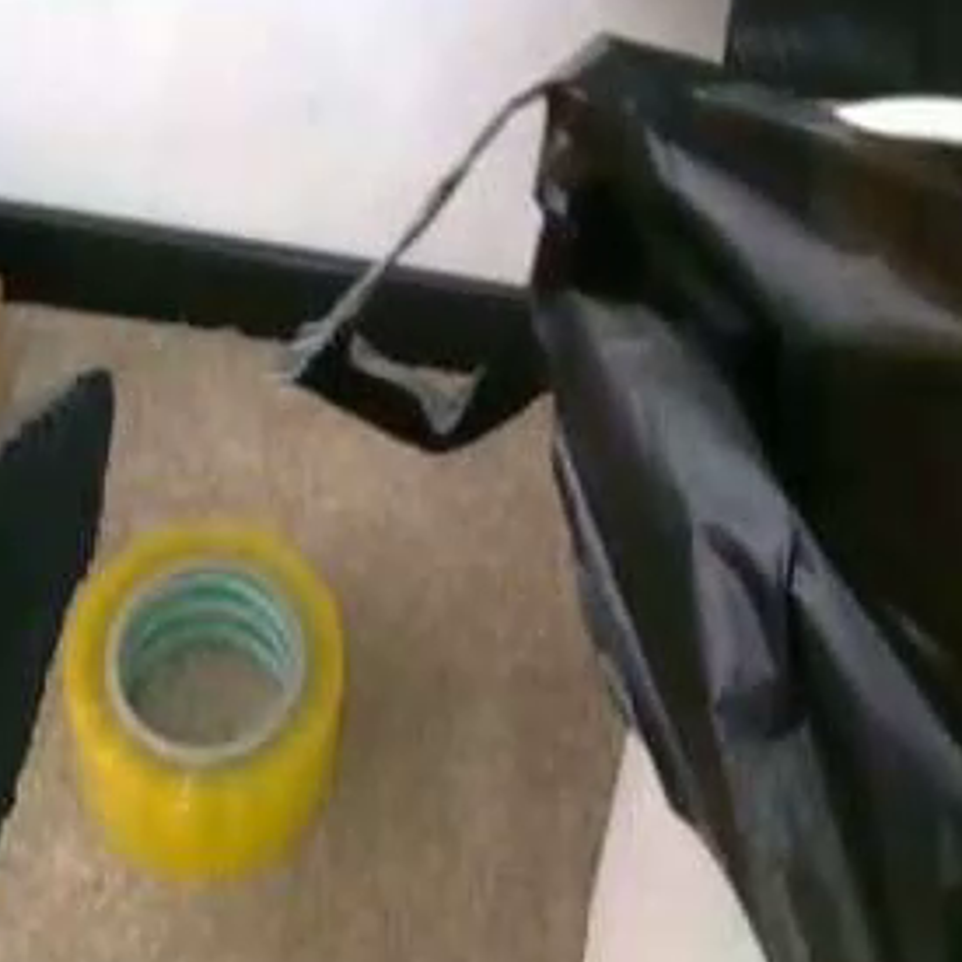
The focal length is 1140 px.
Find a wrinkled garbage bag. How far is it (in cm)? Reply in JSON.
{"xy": [799, 442], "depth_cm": 26.4}
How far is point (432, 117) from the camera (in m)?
0.549
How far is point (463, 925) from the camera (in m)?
0.480
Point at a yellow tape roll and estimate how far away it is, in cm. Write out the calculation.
Pixel: (194, 809)
Edges: (68, 701), (341, 701)
Apparent size = 341 - 68 = 273 px
Physical size: about 11.4 cm
Distance = focal length * physical size / apparent size = 1140 * 11.4 / 273 = 47.6 cm
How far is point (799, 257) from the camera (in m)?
0.259
